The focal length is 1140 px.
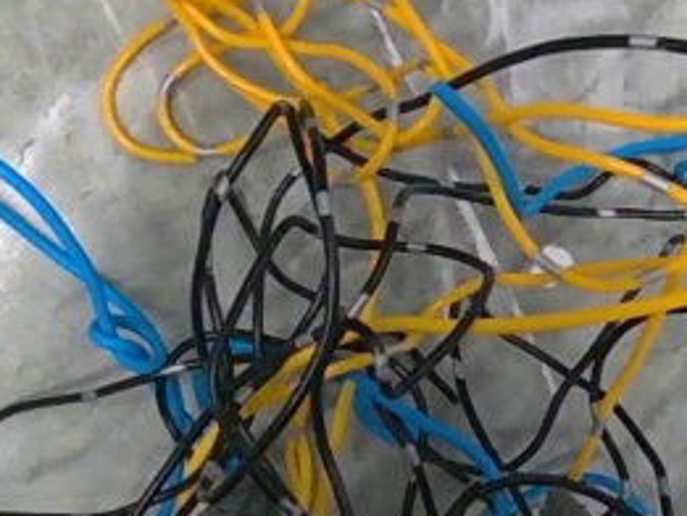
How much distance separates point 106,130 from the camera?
174 millimetres

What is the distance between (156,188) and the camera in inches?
6.91

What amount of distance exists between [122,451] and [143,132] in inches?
1.91

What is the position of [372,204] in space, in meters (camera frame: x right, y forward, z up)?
(0.005, 0.180, 0.008)

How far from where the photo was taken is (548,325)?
17.8 centimetres

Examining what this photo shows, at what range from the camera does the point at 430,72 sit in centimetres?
18.1

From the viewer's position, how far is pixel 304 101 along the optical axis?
0.177 meters

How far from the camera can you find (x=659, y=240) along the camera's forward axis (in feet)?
0.619

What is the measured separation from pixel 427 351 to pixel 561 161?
3.8 centimetres

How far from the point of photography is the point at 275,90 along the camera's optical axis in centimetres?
17.7

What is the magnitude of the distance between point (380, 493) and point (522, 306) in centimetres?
3.8

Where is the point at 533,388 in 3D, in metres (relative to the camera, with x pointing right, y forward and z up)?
(0.032, 0.186, -0.022)

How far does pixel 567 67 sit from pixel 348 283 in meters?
0.050

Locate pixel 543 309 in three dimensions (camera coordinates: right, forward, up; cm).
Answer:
(3.3, 18.5, -0.9)

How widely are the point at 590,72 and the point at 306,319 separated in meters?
0.062

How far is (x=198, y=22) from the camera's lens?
17.2 cm

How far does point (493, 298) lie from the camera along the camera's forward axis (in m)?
0.184
